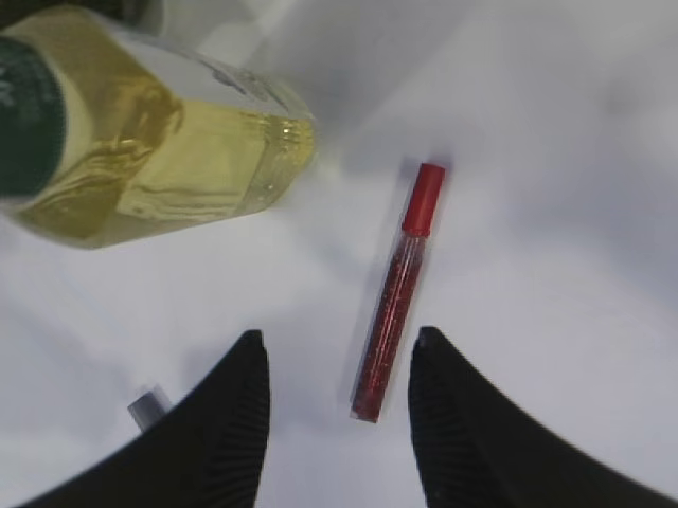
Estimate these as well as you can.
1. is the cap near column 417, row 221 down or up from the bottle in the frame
down
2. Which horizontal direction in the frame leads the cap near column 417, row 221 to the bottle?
left
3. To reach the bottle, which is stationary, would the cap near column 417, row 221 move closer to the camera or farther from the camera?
closer
